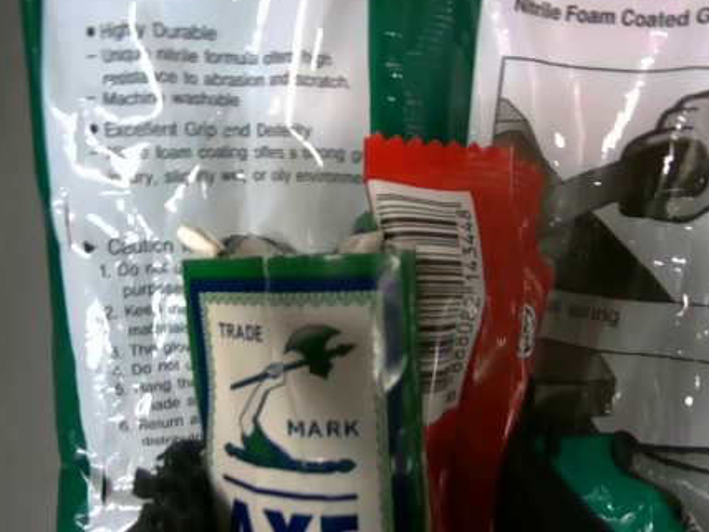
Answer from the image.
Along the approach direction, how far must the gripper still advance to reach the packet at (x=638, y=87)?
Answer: 2.5 centimeters
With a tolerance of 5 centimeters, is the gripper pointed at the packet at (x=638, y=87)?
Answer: No
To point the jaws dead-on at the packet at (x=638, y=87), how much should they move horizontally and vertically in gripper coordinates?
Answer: 4.6 centimeters right and 5.7 centimeters up
